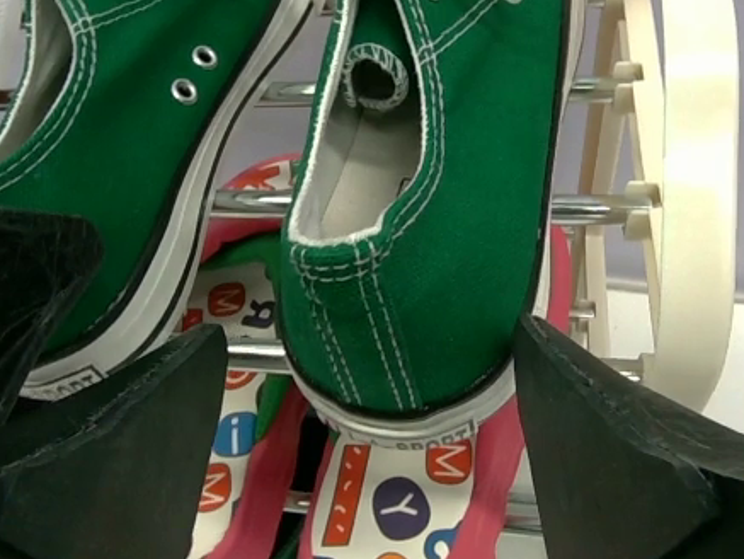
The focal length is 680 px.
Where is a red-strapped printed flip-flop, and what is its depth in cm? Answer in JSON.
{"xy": [406, 522], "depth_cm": 27.6}
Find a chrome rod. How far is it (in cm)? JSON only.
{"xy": [249, 353], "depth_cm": 19.9}
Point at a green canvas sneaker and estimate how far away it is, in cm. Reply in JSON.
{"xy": [416, 224], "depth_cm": 13.9}
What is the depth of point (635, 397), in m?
0.095
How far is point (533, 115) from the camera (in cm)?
18.1
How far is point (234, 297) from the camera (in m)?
0.360
